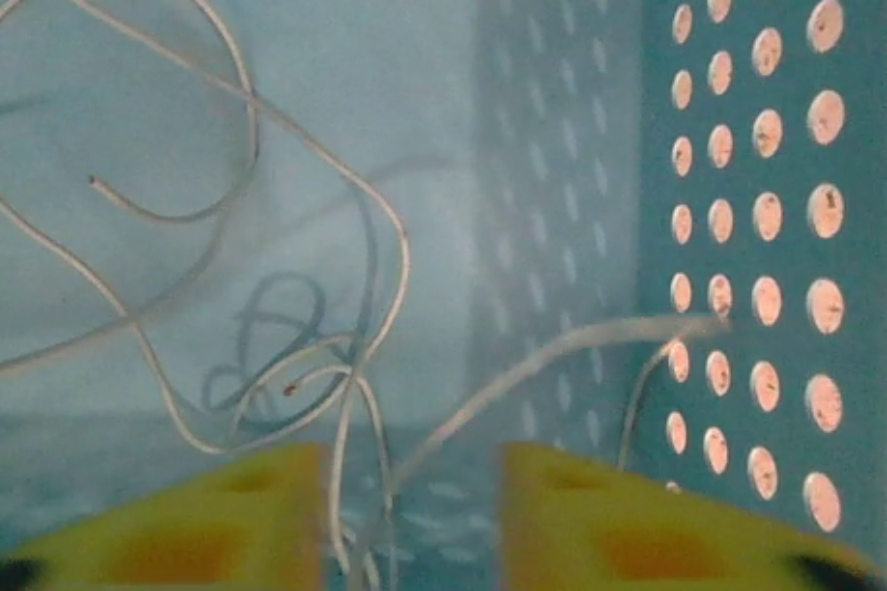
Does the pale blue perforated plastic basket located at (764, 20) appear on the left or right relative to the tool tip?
right
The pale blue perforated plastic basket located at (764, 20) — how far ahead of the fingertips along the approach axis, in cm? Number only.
6.9
